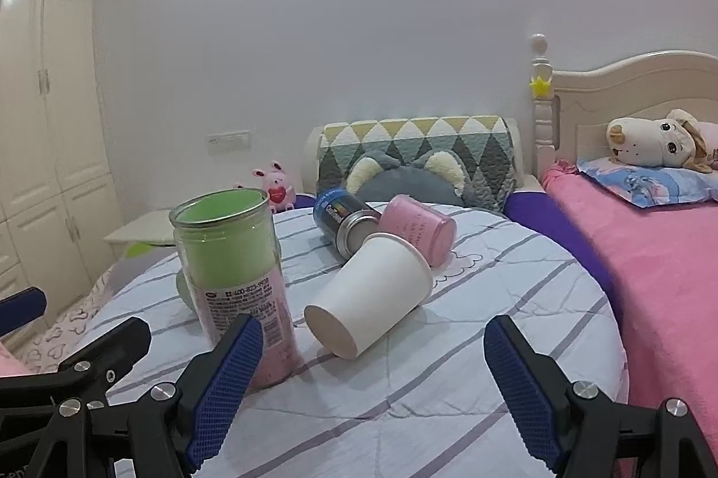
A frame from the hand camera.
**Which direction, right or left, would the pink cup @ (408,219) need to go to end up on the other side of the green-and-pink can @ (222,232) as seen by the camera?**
left

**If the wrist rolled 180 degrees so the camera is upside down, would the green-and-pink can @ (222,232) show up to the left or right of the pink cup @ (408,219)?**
right

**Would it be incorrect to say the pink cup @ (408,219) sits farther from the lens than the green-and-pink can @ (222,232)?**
no

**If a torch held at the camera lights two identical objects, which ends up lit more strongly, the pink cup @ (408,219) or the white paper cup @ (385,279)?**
the white paper cup

